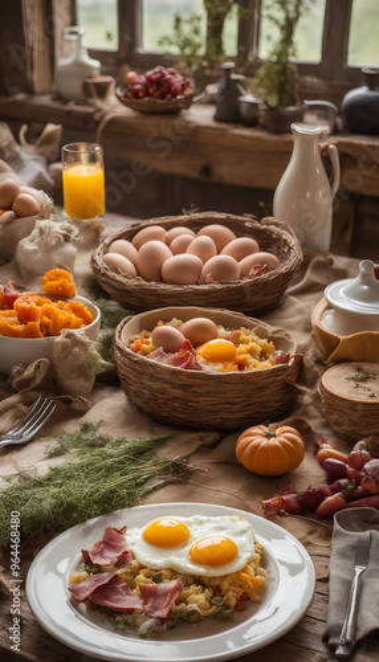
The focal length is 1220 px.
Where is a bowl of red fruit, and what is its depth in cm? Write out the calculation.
Position in the image: (157, 90)
Endpoints: (115, 92), (194, 90)
Size in the image = sqrt((194 - 115)^2 + (92 - 90)^2) = 79 px
Physical size ≈ 16.8 cm
Distance from the camera = focal length * physical size / size in the image = 1220 * 16.8 / 79 = 259.4 cm
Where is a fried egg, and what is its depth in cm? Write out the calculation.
Position in the image: (194, 544)
Endpoints: (126, 543), (253, 544)
Size in the image = sqrt((253 - 126)^2 + (544 - 543)^2) = 127 px
Physical size ≈ 13.4 cm
Distance from the camera = focal length * physical size / size in the image = 1220 * 13.4 / 127 = 128.7 cm
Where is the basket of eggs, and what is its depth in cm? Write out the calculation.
Position in the image: (198, 262)
Endpoints: (92, 265), (301, 257)
Size in the image = sqrt((301 - 92)^2 + (265 - 257)^2) = 209 px
Physical size ≈ 31.7 cm
Distance from the camera = focal length * physical size / size in the image = 1220 * 31.7 / 209 = 185.0 cm
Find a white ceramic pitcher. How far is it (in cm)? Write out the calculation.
Position in the image: (308, 189)
Endpoints: (306, 123), (309, 248)
Size in the image = sqrt((309 - 306)^2 + (248 - 123)^2) = 125 px
Physical size ≈ 20.2 cm
Distance from the camera = focal length * physical size / size in the image = 1220 * 20.2 / 125 = 197.2 cm
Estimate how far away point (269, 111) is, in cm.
257.0
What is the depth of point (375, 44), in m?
2.671
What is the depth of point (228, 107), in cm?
264.1
